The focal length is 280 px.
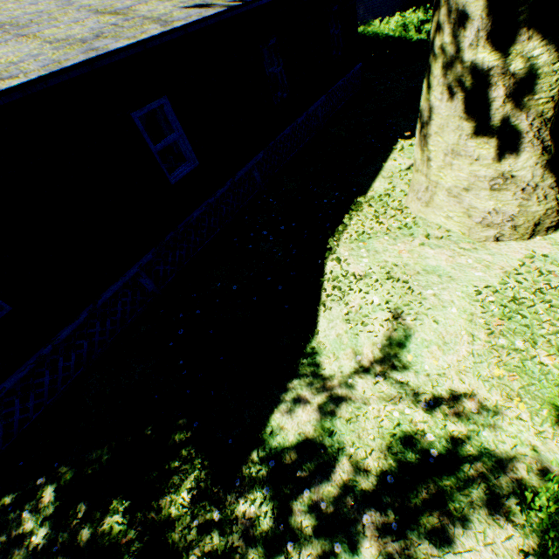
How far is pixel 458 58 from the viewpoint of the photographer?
4.02 m

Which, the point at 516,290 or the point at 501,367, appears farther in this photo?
the point at 516,290

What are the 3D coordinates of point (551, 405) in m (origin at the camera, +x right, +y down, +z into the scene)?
(3.05, 1.42, 3.14)

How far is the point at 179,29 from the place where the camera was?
16.3 ft

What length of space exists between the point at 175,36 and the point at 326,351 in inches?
243

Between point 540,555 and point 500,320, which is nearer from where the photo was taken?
point 540,555

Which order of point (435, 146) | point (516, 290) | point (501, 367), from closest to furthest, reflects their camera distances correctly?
1. point (501, 367)
2. point (516, 290)
3. point (435, 146)

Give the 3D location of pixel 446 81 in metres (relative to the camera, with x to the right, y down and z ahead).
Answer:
(2.56, -3.03, 4.29)

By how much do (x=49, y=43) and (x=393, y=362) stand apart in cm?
716

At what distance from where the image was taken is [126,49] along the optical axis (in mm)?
4355

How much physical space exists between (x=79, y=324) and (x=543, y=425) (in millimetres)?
7694

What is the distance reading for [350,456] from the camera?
3.59m

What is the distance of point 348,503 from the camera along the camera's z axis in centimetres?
329

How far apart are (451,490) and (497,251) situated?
3.60m

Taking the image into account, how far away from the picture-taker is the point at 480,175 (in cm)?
448

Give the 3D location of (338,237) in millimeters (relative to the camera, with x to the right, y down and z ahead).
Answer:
(1190, -855, 5641)

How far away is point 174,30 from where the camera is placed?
16.0 feet

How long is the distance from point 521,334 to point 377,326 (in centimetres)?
178

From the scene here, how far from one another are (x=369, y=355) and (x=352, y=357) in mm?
261

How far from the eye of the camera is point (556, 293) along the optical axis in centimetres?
378

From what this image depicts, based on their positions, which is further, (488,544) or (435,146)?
(435,146)

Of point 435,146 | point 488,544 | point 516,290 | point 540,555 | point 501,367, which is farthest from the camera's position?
point 435,146

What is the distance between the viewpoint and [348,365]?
14.6 feet
